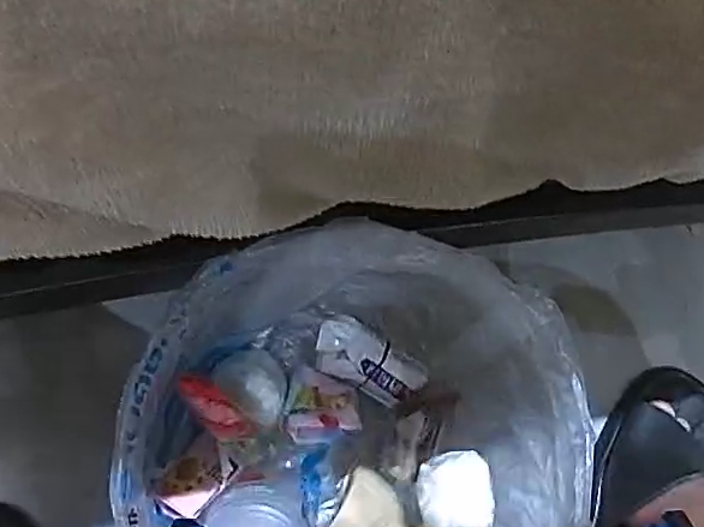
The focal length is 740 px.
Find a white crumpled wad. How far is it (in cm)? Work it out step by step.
Position in the image: (459, 498)
Edge pixels: (417, 505), (493, 492)
Apparent size = √((493 - 417)² + (505 - 492)²) = 77 px
True size ≈ 4.9 cm
Depth = focal length × true size / apparent size = 740 × 4.9 / 77 = 47.1 cm
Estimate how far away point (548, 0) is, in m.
0.12
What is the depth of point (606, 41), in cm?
13.0
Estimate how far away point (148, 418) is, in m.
0.36
